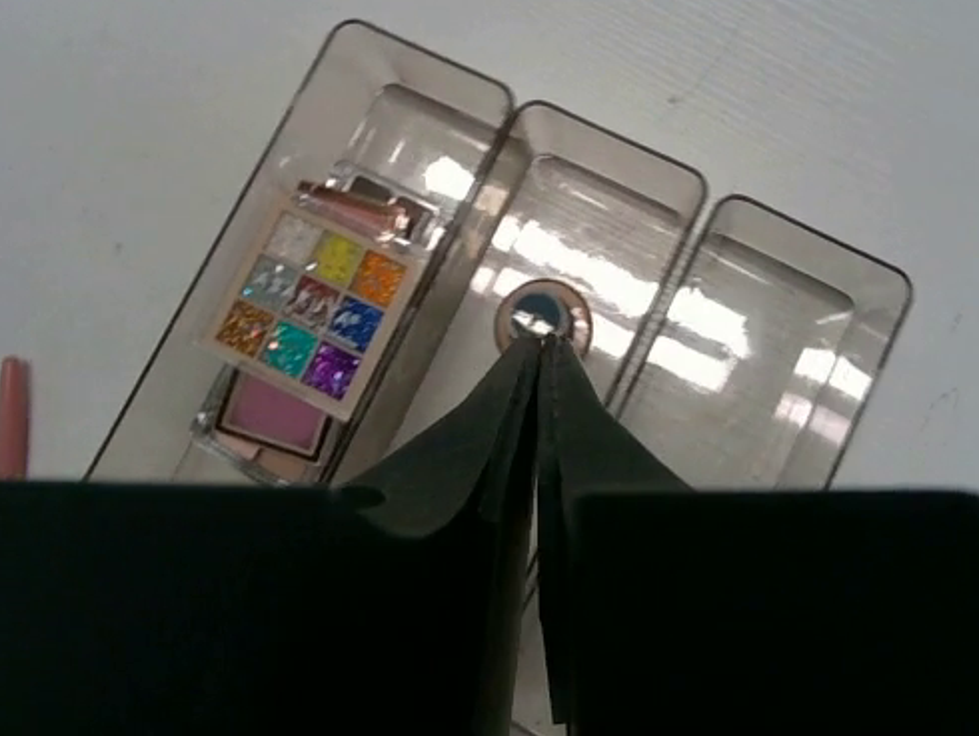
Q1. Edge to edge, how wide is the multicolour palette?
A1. around 63 mm

